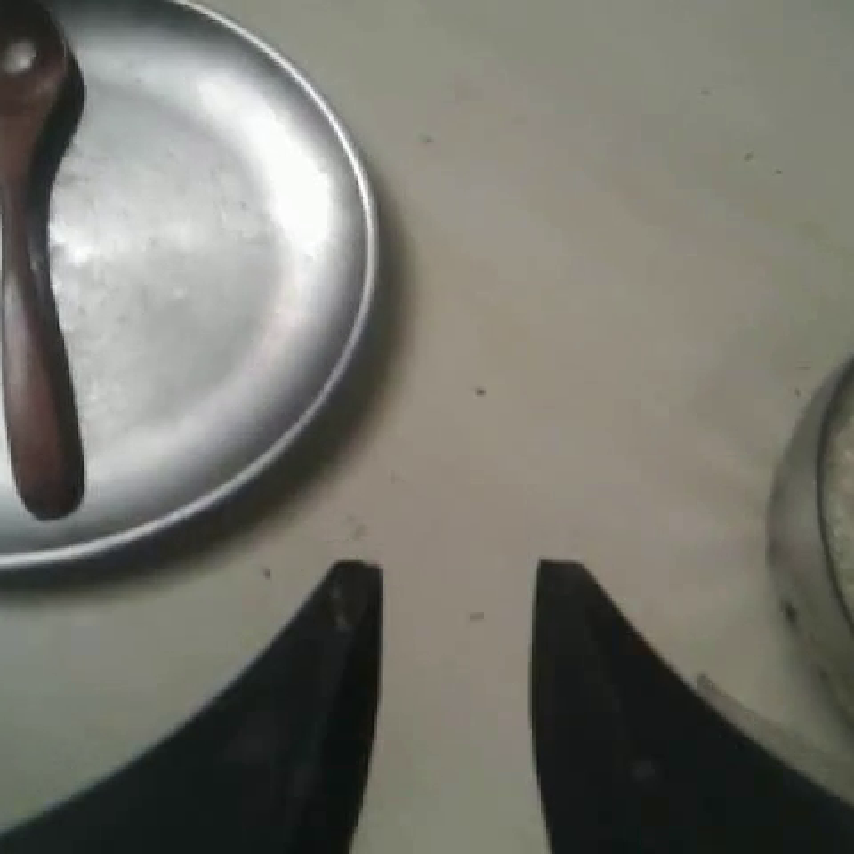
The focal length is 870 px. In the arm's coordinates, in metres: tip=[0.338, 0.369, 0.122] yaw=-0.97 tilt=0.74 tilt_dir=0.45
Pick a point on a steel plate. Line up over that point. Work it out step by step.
Steel plate: at (214, 212)
Going straight down, the gripper lands at: (387, 679)
Error right in the image ≈ -0.063 m
Error up in the image ≈ 0.145 m
Image right, in the arm's axes = (cos(yaw), sin(yaw)) = (cos(-0.97), sin(-0.97)) = (0.565, -0.825)
Image up, in the arm's axes = (-sin(yaw), cos(yaw)) = (0.825, 0.565)
Move = error right · image right + error up · image up = -0.063 · (0.565, -0.825) + 0.145 · (0.825, 0.565) = (0.084, 0.134) m
Target = tip + move = (0.338, 0.369) + (0.084, 0.134) = (0.422, 0.503) m
Distance to move = √(0.084² + 0.134²) = 0.158 m
Lined up before moving (within 0.02 m)? 0.158 ≥ 0.02, so no
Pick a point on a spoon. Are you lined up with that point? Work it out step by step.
Spoon: at (4, 61)
Going straight down, the gripper lands at: (387, 679)
Error right in the image ≈ -0.134 m
Error up in the image ≈ 0.191 m
Image right, in the arm's axes = (cos(yaw), sin(yaw)) = (cos(-0.97), sin(-0.97)) = (0.565, -0.825)
Image up, in the arm's axes = (-sin(yaw), cos(yaw)) = (0.825, 0.565)
Move = error right · image right + error up · image up = -0.134 · (0.565, -0.825) + 0.191 · (0.825, 0.565) = (0.082, 0.218) m
Target = tip + move = (0.338, 0.369) + (0.082, 0.218) = (0.420, 0.587) m
Distance to move = √(0.082² + 0.218²) = 0.233 m
Lined up (within 0.02 m)? 0.233 ≥ 0.02, so no
